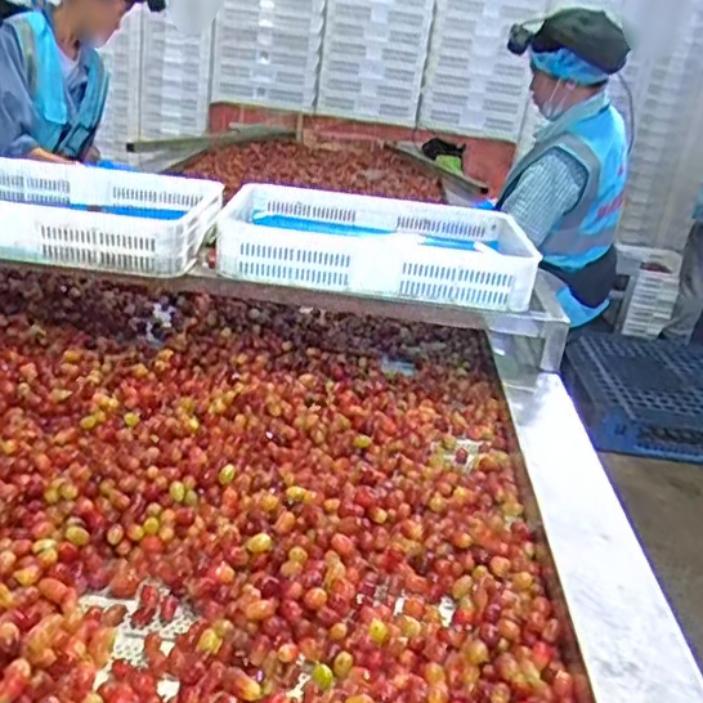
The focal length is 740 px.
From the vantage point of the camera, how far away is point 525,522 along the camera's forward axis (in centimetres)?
103.1

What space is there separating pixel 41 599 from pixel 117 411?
44.1 cm

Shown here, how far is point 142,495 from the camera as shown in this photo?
957mm

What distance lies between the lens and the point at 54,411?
116.2 cm

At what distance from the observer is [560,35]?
1.777m

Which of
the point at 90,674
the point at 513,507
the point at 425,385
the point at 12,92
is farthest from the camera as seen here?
the point at 12,92

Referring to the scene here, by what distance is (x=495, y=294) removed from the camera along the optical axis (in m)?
1.394

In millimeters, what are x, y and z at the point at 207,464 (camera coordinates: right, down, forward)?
(-200, 157, 1028)

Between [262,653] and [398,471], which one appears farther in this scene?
[398,471]

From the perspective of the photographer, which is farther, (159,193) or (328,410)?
(159,193)

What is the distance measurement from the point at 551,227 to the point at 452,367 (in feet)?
2.259

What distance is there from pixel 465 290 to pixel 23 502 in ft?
2.747

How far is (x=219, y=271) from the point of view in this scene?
4.743ft

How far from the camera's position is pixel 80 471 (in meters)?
0.972

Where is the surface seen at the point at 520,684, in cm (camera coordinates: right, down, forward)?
(16.9, 33.3, 74.0)

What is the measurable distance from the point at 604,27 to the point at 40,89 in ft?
4.890

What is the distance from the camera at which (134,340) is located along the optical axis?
1.669 metres

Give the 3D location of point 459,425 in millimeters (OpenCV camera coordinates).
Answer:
(192, 132, 1320)

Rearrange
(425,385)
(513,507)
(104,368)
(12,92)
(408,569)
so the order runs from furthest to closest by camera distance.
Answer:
(12,92) > (425,385) > (104,368) > (513,507) > (408,569)

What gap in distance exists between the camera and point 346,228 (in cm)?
178.4

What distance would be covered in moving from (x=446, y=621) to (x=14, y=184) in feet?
4.796

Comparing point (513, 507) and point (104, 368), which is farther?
point (104, 368)

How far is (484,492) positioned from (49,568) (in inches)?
24.40
